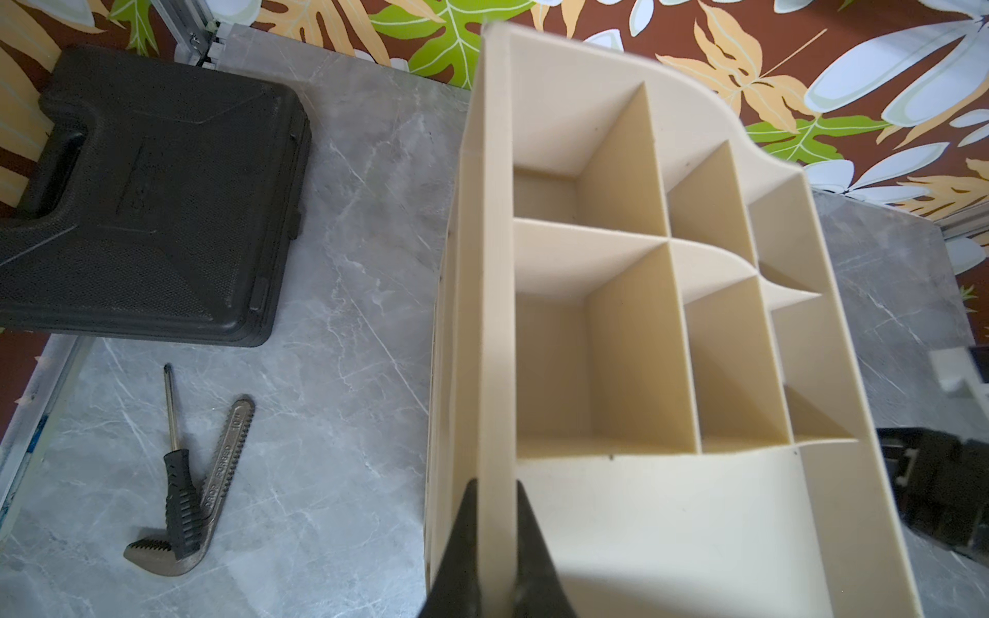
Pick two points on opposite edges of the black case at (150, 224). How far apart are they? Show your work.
Actual span ≈ 23.3 cm
Edges: (138, 338), (168, 61)
Span in pixels = √((168 − 138)² + (338 − 61)²) = 279 px
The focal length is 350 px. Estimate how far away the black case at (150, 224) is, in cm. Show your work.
Depth = focal length × actual span / span in pixels = 350 × 23.3 / 279 = 29.2 cm
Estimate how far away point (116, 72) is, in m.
0.30
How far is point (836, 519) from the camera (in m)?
0.14
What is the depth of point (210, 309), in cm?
26.5
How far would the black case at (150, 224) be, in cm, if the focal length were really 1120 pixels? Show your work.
Depth = focal length × actual span / span in pixels = 1120 × 23.3 / 279 = 93.5 cm
